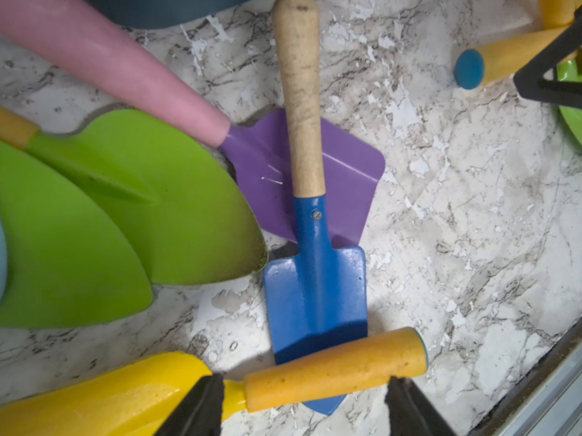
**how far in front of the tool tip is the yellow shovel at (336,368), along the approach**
approximately 1.9 inches

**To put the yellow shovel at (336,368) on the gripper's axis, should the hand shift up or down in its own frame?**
down

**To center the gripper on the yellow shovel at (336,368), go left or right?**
right

